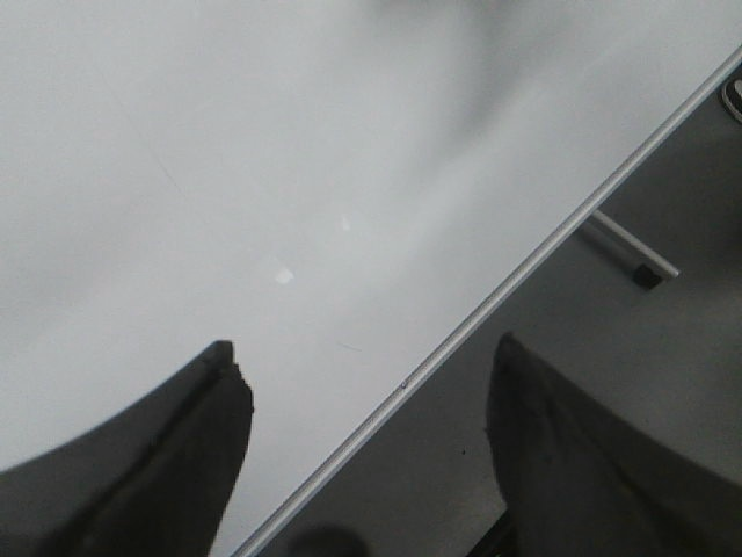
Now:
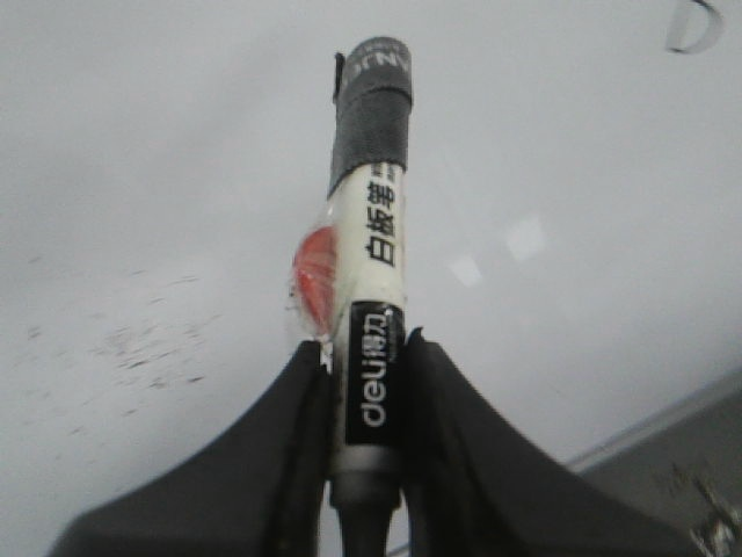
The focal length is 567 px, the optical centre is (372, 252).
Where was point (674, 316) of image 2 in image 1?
[420, 245]
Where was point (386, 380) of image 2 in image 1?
moved
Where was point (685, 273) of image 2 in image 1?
[416, 202]
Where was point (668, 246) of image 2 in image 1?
[392, 180]
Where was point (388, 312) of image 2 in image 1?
moved
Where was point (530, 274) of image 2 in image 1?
[268, 236]
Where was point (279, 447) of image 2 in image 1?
on the gripper
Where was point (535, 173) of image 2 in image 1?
[236, 131]
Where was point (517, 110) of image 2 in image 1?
[192, 67]
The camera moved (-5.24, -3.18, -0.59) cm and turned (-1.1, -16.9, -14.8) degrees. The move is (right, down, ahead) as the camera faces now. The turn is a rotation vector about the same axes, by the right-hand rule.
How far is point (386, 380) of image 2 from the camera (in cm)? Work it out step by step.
Same point in image 1: it moved, so can't triangulate
Depth ≈ 10.9 cm
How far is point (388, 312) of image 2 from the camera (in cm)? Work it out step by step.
Same point in image 1: it moved, so can't triangulate
Depth ≈ 11.5 cm
